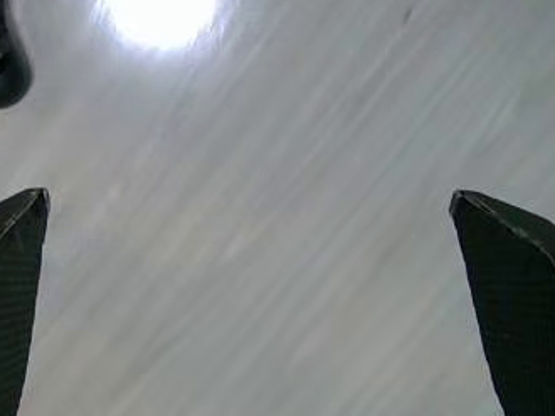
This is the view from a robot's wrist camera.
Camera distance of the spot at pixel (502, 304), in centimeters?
10.4 cm.
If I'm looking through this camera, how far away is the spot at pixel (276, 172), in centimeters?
65.4 cm.
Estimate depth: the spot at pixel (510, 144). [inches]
26.6 in.
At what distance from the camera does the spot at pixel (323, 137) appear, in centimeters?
65.0 cm.
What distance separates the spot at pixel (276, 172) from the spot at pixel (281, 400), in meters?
0.254 m.
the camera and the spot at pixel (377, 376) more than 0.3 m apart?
Yes.
